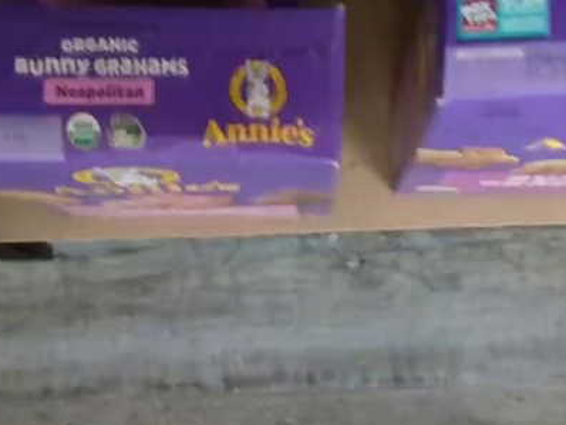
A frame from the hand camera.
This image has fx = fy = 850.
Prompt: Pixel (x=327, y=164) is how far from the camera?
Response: Pixel (x=327, y=164) sits about 246 mm away.

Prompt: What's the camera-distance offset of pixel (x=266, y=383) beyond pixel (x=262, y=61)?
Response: Pixel (x=266, y=383) sits 258 mm further back.

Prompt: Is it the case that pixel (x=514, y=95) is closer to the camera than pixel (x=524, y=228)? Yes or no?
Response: yes

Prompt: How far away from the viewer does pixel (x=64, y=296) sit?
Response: Roughly 518 mm.

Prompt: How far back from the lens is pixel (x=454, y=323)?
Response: I'd say 500 mm.

